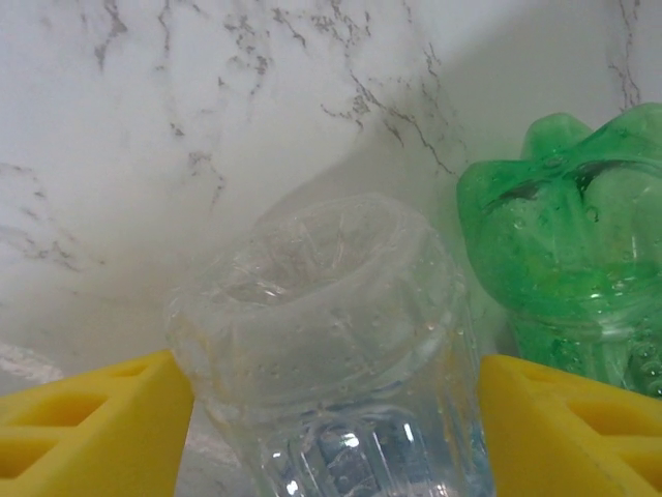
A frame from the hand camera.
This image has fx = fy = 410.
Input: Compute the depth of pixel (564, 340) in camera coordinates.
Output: 112 millimeters
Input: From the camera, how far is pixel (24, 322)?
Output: 95 millimeters
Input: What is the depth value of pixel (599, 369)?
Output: 111 millimeters
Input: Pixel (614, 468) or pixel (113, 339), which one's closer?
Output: pixel (614, 468)
